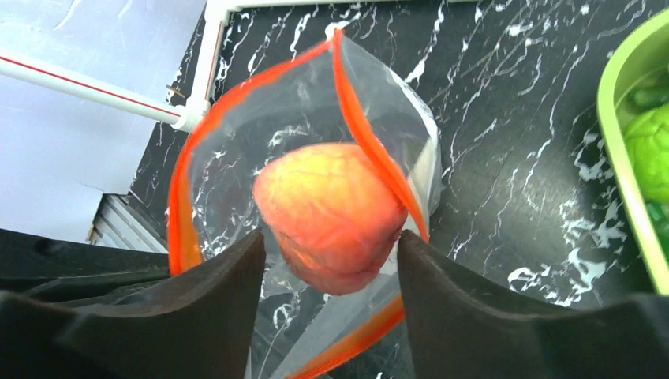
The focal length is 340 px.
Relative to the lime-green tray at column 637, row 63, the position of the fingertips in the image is lower.
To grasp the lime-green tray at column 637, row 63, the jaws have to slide right.
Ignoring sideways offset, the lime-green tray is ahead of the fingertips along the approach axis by 0.14 meters.
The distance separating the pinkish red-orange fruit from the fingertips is 0.03 meters.
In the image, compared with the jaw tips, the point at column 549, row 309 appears lower.
